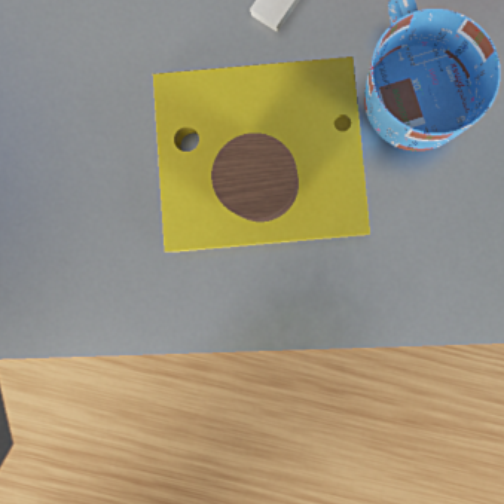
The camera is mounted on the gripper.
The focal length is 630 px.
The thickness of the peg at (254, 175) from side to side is 2 in.
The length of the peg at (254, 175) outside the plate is 2 in.
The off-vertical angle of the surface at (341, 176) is 90 degrees.
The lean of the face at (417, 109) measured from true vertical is 90 degrees.
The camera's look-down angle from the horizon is 85 degrees.
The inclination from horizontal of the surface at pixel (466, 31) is 89 degrees.
